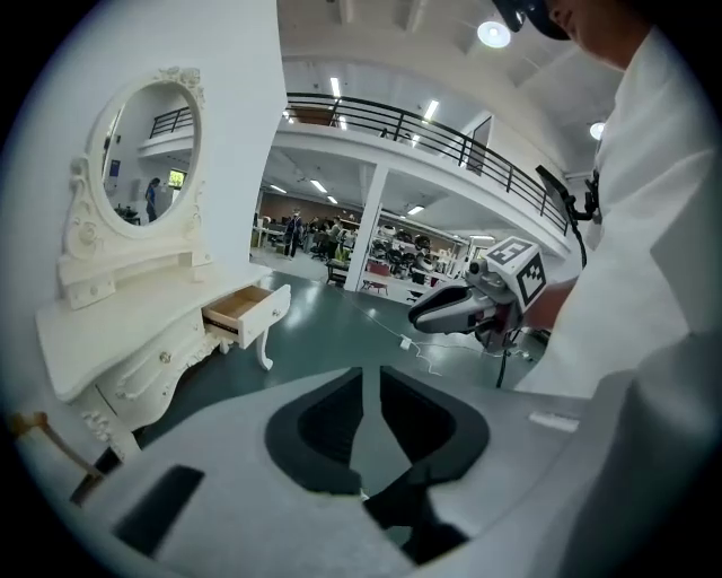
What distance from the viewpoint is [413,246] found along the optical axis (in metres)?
3.221

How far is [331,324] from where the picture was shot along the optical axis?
2.128m

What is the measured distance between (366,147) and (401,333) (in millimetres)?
3265

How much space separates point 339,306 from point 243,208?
1901mm

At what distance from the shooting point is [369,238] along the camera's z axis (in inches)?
121.70

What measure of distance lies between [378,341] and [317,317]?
33.40 inches

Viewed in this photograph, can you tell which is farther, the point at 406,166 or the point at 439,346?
the point at 406,166

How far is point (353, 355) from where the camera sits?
5.575 ft

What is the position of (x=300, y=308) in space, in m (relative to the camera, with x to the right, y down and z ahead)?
(-0.903, 0.318, 2.290)

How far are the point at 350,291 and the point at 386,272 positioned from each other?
952 mm

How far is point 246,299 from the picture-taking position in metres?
0.819

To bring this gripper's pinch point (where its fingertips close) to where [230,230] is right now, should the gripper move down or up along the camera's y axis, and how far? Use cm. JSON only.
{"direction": "up", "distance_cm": 46.9}

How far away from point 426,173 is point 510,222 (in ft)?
7.210

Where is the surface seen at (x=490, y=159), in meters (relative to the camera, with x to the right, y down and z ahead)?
(2.580, -2.615, 2.568)

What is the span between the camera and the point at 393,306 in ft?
10.698

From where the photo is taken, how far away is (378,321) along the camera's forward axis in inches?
100.03

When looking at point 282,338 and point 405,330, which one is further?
point 405,330

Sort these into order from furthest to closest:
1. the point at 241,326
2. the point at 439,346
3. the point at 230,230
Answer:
the point at 439,346
the point at 230,230
the point at 241,326

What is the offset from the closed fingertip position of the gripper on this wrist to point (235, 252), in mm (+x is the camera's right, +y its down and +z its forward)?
(-1060, -327, 1065)

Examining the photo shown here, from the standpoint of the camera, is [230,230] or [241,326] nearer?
[241,326]

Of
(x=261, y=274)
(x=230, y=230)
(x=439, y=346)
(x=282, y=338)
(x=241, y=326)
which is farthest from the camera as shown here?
(x=439, y=346)

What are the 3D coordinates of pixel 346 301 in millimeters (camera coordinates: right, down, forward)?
(-314, 274, 2905)

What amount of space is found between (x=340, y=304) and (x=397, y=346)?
117.6 centimetres

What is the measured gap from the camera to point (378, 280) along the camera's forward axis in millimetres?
3638

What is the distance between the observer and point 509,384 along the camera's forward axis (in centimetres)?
162.9

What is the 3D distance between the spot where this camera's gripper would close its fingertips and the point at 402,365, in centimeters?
183.7

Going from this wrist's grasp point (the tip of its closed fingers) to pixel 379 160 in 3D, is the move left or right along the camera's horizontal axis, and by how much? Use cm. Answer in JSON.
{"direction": "right", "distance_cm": 25.2}
